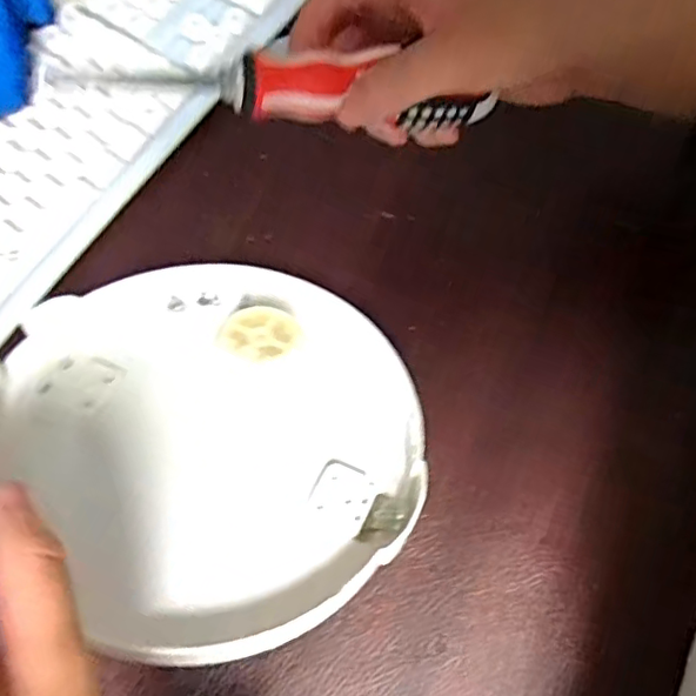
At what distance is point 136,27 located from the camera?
447 mm

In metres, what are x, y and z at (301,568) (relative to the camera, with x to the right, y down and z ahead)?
(-0.021, 0.099, 0.298)

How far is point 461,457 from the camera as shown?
0.361 metres

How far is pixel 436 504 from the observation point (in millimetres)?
352

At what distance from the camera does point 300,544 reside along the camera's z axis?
1.002ft

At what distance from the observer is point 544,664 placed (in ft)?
1.057

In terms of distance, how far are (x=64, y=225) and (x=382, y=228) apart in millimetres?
196

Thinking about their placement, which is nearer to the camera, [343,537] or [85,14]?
[343,537]

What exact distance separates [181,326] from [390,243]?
14.2 cm

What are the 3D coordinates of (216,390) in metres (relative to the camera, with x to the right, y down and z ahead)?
(-0.072, 0.024, 0.364)

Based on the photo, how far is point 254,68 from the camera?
0.848ft

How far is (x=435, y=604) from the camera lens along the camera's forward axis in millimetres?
334

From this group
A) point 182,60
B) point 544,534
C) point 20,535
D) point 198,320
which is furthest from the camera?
point 182,60

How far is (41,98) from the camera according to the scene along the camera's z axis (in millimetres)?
432

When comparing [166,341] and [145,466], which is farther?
[166,341]

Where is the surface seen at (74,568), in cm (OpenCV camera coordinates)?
(-11.6, 9.3, 28.0)

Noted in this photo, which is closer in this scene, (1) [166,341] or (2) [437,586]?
(2) [437,586]

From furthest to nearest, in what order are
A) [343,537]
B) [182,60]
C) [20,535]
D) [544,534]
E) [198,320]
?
1. [182,60]
2. [198,320]
3. [544,534]
4. [343,537]
5. [20,535]

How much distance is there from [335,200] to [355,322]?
9.2 cm

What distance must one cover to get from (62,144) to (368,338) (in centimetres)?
23.7

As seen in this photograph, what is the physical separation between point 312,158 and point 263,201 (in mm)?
42

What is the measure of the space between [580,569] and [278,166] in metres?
0.284

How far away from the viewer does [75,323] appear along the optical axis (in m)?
0.365
